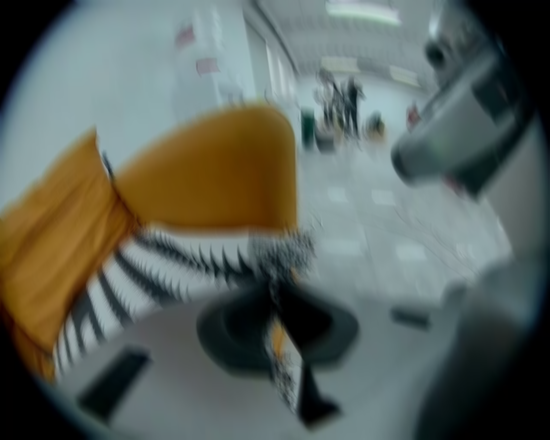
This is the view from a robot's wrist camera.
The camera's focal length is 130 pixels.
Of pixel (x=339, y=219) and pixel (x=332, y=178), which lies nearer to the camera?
Pixel (x=339, y=219).

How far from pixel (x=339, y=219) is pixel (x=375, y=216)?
Close to 25.1 centimetres.

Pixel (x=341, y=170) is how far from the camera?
It's 127.0 centimetres away.

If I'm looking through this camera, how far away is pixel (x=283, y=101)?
Approximately 114.1 centimetres.

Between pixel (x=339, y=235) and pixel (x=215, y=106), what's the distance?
Approximately 86.3 centimetres.

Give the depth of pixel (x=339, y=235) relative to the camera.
The camera is 64.8 centimetres from pixel (x=339, y=235).

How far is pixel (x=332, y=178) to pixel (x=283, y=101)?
Straight line: 99.1 centimetres.

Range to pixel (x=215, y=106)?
I'd estimate 43.1 centimetres.

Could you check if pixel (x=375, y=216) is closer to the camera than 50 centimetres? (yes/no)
no

